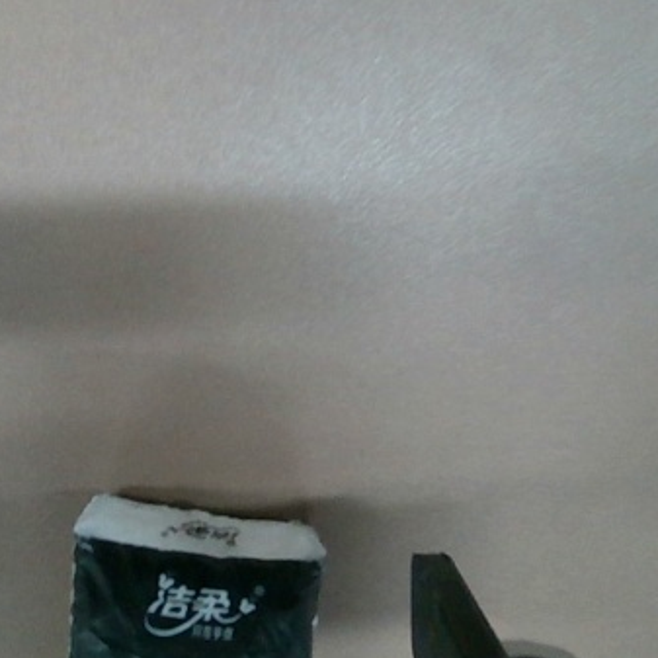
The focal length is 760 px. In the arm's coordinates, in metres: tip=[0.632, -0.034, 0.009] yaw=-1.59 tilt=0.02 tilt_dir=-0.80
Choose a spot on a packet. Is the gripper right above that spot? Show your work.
Packet: pixel (180, 657)
Going straight down, the gripper lands at: (191, 571)
Gap right in the image ≈ -0.003 m
Gap up in the image ≈ -0.014 m
Image right, in the arm's axes = (cos(yaw), sin(yaw)) = (cos(-1.59), sin(-1.59)) = (-0.019, -1.000)
Image up, in the arm's axes = (-sin(yaw), cos(yaw)) = (1.000, -0.019)
Move = gap right · image right + gap up · image up = -0.003 · (-0.019, -1.000) + (-0.014) · (1.000, -0.019) = (-0.014, 0.003) m
Goal = tip + move = (0.632, -0.034) + (-0.014, 0.003) = (0.618, -0.031) m
Distance to move = √((-0.014)² + 0.003²) = 0.014 m
Lined up (within 0.02 m)? 0.014 < 0.02, so yes
